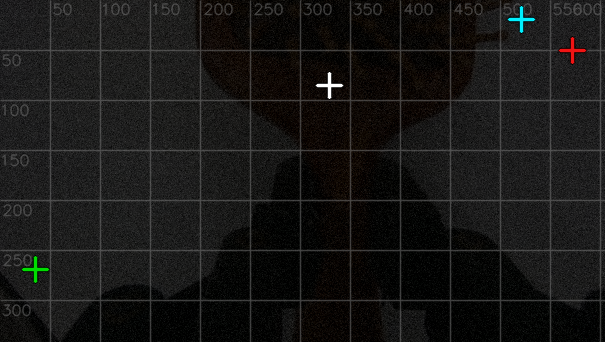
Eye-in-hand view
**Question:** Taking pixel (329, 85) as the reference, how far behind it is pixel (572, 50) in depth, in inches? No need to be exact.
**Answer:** 4

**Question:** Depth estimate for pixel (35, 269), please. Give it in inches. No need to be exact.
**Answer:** 6

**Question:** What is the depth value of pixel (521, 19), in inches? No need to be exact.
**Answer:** 7

